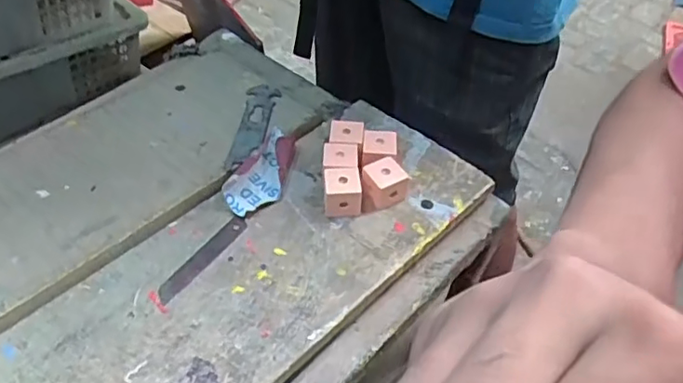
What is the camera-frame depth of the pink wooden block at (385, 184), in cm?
52.7
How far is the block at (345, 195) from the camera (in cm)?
51.7
